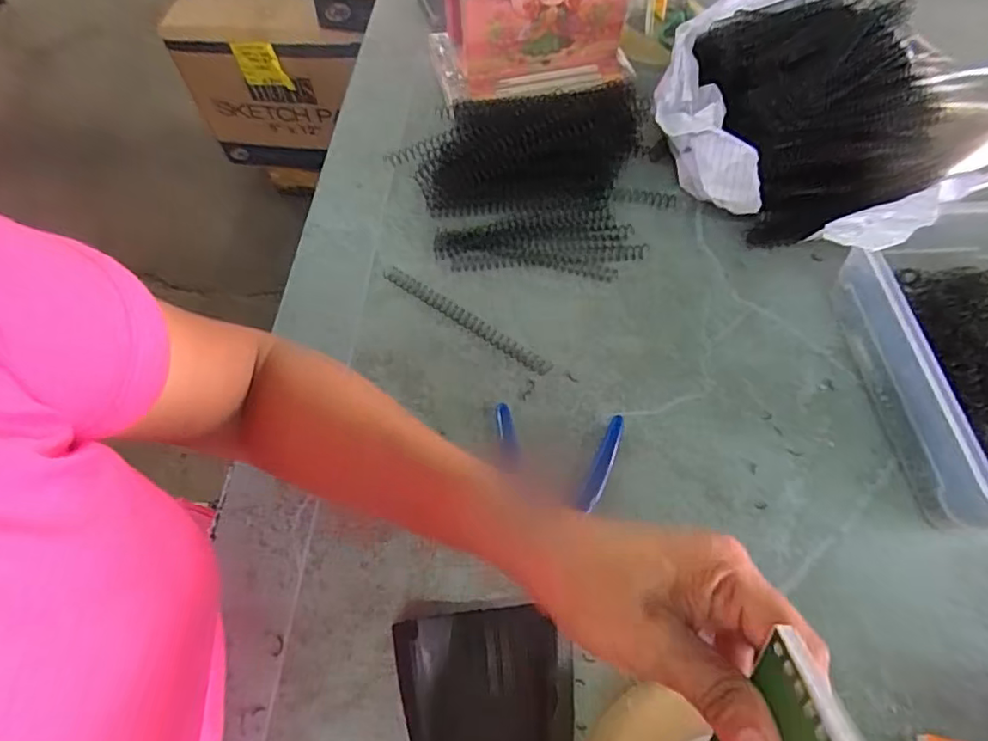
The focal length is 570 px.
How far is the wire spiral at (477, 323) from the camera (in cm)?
44.8
